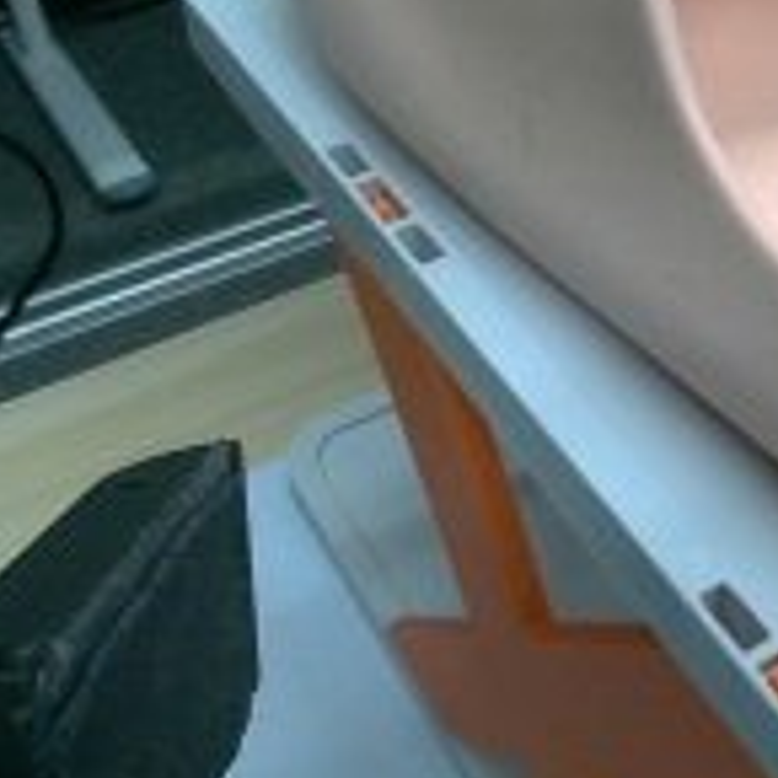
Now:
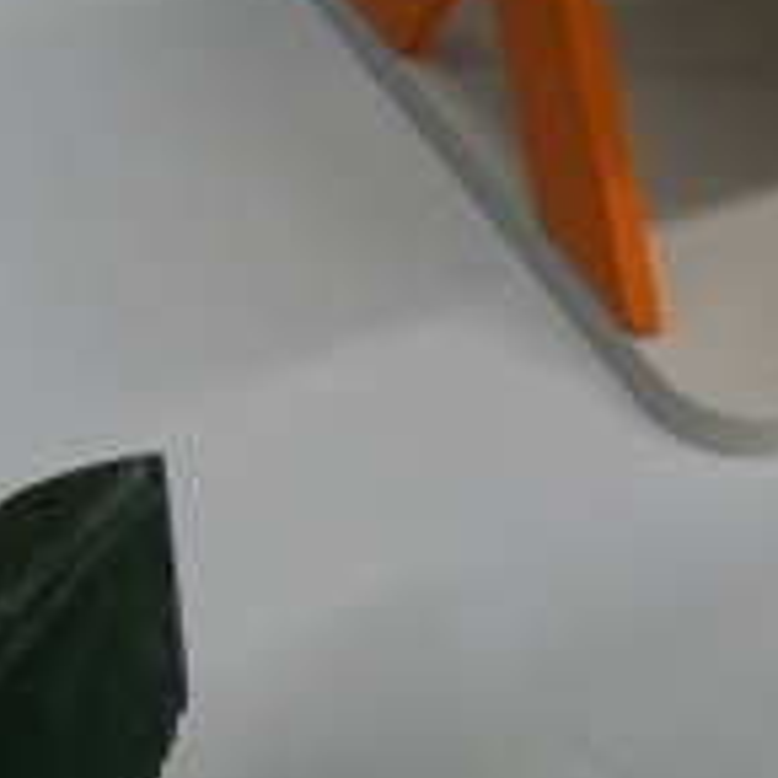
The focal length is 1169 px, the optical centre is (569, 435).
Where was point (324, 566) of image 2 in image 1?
out of view
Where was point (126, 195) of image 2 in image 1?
out of view
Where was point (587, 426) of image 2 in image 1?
out of view
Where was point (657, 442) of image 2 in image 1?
out of view
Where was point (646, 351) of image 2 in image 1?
out of view
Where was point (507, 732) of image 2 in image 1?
out of view
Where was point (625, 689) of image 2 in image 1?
out of view
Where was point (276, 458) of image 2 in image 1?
out of view
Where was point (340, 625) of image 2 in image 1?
out of view
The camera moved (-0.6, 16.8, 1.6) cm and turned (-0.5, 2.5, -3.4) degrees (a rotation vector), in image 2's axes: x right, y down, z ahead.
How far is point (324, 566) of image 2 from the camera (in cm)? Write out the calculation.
Same point in image 1: out of view, so can't triangulate
Depth ≈ 20.9 cm
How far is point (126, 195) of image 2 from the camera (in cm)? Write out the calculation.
Same point in image 1: out of view, so can't triangulate
Depth ≈ 26.4 cm
